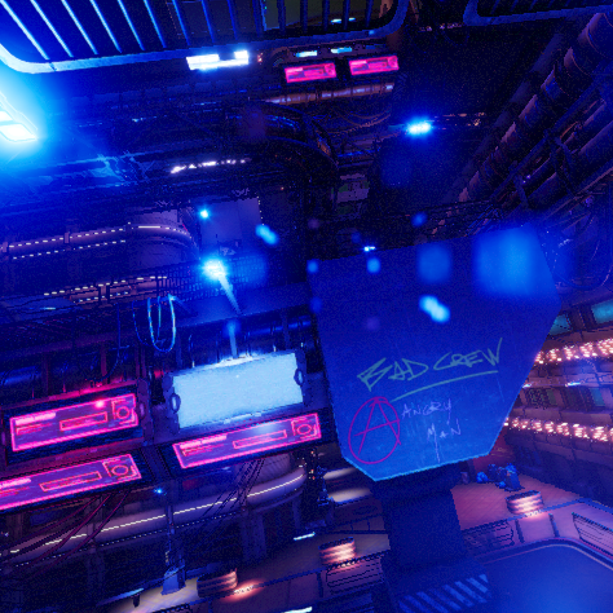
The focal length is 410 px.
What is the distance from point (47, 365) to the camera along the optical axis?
1200 cm

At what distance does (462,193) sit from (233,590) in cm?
2575

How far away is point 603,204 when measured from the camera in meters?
12.8

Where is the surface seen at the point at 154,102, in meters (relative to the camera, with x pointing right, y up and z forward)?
(-17.25, 23.53, 46.87)

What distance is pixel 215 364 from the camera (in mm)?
11413

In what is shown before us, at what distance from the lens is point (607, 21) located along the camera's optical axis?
9.58 meters

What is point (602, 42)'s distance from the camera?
996cm

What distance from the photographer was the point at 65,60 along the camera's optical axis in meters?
2.97

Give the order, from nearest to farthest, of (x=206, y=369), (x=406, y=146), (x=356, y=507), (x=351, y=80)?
(x=206, y=369) < (x=406, y=146) < (x=356, y=507) < (x=351, y=80)

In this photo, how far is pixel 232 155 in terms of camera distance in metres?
20.3

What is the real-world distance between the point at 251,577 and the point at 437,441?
71.7 feet

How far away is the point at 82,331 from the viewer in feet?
37.5

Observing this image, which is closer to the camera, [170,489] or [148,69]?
[170,489]

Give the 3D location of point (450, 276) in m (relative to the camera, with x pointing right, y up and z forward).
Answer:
(4.38, 0.95, 12.12)

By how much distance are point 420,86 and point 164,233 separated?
96.7 feet

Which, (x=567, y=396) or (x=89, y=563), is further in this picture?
(x=89, y=563)

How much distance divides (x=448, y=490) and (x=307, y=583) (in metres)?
14.8

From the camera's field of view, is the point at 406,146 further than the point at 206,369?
Yes

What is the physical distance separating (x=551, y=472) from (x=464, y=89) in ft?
96.4

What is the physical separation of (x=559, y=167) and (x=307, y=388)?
35.1 feet

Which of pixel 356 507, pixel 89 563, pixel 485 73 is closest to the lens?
pixel 485 73

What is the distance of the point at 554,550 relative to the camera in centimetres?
2167

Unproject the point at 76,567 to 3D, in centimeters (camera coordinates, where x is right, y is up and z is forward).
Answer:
(-1487, -1688, 3043)
